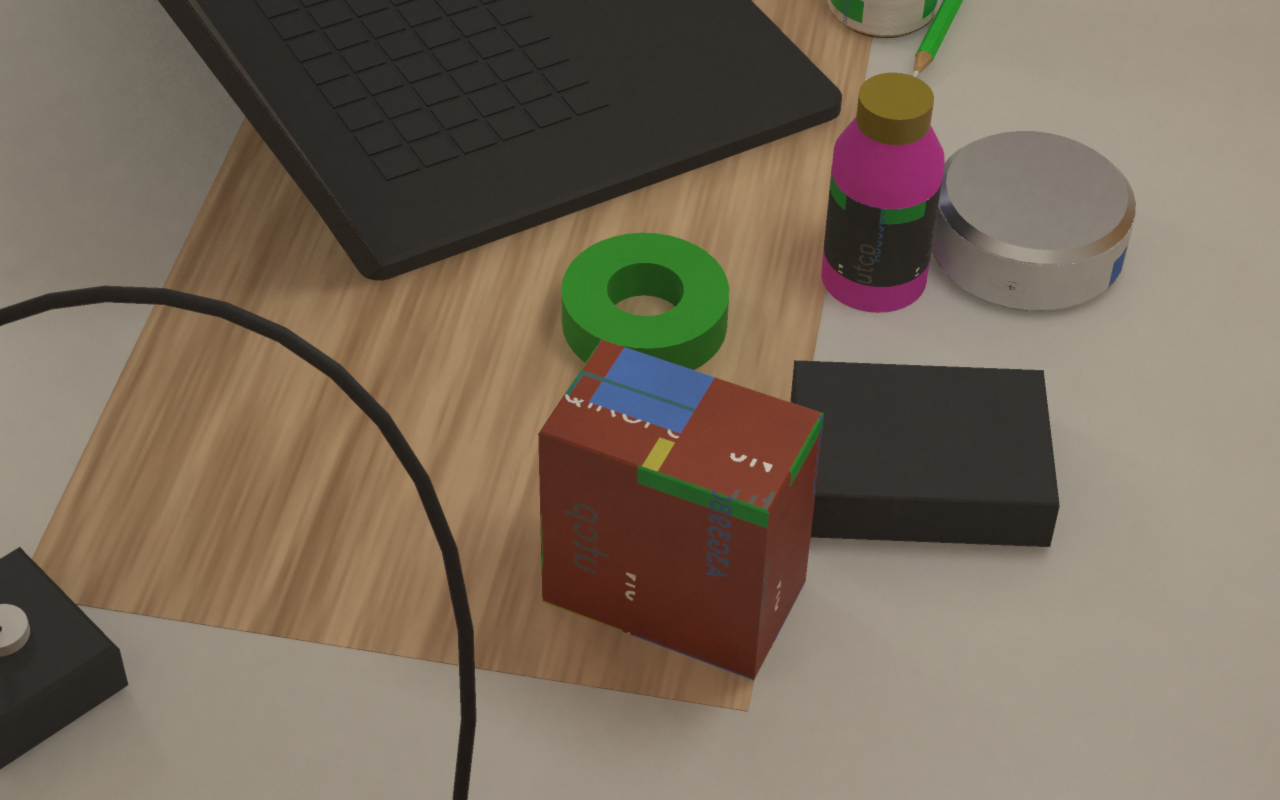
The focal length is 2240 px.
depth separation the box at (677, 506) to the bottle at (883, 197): 5.4 inches
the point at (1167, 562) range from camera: 33.8 inches
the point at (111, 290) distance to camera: 21.7 inches
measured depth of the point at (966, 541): 33.9 inches
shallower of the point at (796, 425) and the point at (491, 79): the point at (796, 425)
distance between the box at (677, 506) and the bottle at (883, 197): 7.9 inches
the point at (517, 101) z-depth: 40.4 inches
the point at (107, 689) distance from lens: 31.5 inches
